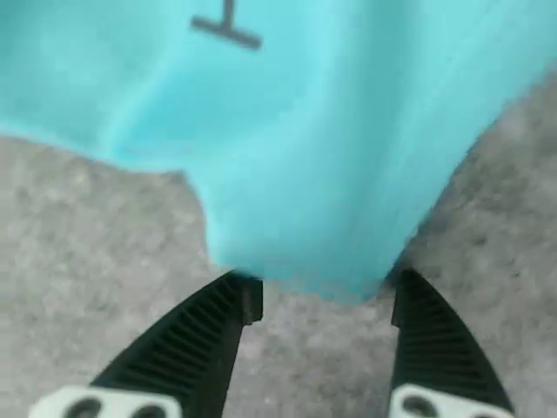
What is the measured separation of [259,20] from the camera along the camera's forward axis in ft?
0.31

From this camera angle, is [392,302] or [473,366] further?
[392,302]

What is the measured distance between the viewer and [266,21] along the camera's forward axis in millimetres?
94

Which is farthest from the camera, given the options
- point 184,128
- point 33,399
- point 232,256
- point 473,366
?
point 33,399

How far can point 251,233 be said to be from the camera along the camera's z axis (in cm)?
12.3

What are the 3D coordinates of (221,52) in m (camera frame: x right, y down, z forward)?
(-0.016, -0.039, 0.098)

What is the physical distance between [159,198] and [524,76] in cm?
10.3

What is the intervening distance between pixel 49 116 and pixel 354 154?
0.09 metres

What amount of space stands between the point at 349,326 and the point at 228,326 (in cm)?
5.2

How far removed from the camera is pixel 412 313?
0.10 meters

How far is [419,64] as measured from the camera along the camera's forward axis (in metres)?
0.10

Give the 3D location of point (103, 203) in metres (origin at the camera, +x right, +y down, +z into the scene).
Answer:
(-0.057, -0.002, 0.123)

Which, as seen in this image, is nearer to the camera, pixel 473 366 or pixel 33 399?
pixel 473 366

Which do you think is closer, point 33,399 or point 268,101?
point 268,101

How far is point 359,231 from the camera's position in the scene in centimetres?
11.9

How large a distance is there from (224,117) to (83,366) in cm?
12.5

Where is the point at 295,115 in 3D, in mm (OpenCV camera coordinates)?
(2, -25, 103)

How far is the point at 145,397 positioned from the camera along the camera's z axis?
7.2 centimetres

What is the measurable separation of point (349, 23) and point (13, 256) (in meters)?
0.13

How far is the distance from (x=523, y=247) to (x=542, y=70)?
5.1 cm

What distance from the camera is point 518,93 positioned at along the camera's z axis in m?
0.10

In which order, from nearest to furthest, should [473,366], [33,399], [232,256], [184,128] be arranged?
[473,366] < [184,128] < [232,256] < [33,399]

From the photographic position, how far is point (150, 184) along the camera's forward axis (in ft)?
0.39
